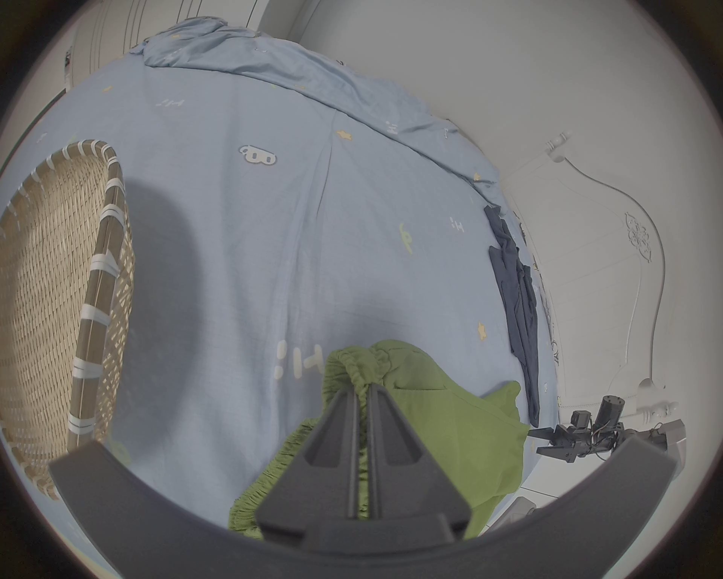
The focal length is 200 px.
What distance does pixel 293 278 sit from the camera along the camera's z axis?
0.18 meters

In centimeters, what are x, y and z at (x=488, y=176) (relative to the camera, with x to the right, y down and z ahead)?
(47.4, -41.8, 58.7)

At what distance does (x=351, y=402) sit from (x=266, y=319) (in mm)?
113

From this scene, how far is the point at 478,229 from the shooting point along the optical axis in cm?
48.0

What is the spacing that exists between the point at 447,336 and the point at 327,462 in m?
0.26

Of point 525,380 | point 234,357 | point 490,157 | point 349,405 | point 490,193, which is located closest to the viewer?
point 349,405

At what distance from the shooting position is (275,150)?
0.22 meters

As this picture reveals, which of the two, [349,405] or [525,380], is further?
[525,380]

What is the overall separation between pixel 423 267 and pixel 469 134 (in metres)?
1.60

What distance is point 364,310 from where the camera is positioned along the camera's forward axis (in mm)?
212

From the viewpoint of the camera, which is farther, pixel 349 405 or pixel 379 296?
pixel 379 296

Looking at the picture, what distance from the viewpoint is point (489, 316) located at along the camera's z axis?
362 mm

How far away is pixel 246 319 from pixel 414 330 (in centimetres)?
19.0

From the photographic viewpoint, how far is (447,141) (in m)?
0.48

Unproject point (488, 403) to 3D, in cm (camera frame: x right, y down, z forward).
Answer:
(19.2, 17.4, 23.7)

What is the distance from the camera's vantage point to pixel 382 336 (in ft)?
0.70

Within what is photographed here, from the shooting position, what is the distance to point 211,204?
0.16 m

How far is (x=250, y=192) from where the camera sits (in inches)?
7.28

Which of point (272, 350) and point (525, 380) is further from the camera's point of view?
point (525, 380)

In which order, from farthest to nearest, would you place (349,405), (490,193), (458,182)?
(490,193) → (458,182) → (349,405)

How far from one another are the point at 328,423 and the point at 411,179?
1.412ft

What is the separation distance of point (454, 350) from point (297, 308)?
0.758ft

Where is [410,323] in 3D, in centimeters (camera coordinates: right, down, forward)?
(6.1, 4.3, 24.1)
